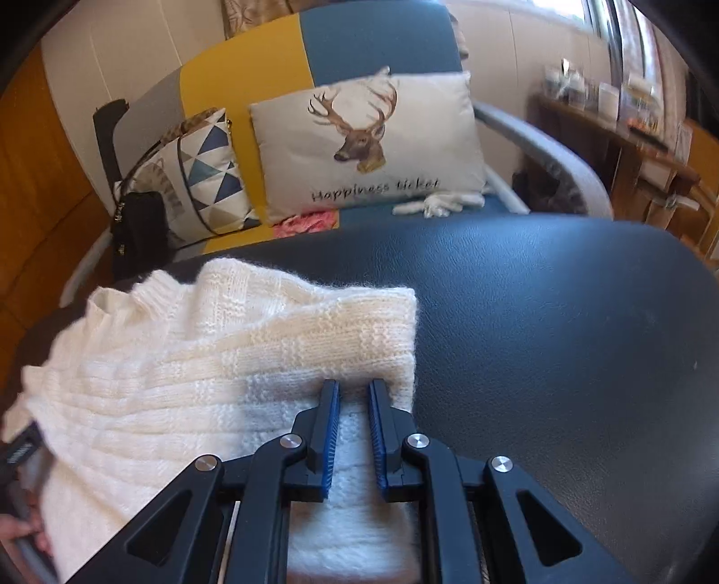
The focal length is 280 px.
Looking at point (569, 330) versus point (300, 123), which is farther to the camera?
point (300, 123)

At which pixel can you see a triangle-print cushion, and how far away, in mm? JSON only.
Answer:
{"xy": [202, 179], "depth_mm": 539}

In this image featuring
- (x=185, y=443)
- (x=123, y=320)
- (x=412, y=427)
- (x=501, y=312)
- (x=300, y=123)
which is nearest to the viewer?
(x=412, y=427)

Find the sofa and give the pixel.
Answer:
(382, 40)

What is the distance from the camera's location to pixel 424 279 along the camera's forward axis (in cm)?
17.1

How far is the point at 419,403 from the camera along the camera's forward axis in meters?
0.12

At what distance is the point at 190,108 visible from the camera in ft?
1.67

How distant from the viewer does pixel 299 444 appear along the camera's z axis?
3.00 inches

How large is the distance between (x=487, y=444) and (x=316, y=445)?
0.259 ft

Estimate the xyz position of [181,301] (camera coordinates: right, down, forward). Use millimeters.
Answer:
(-136, -10, 188)

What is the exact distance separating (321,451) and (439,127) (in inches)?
23.59

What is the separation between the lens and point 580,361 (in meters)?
0.11

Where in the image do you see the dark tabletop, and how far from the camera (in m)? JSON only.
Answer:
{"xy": [561, 324], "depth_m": 0.129}

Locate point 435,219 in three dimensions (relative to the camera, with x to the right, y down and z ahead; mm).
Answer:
(66, -77, 210)

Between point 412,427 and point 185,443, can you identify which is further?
point 185,443

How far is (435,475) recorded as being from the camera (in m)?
0.06

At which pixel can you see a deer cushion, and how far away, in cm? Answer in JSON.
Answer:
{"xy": [369, 143], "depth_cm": 47.9}

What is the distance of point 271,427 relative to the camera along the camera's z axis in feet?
0.40

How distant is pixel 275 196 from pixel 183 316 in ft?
1.59

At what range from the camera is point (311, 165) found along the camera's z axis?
514mm

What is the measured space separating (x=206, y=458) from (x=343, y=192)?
569 millimetres
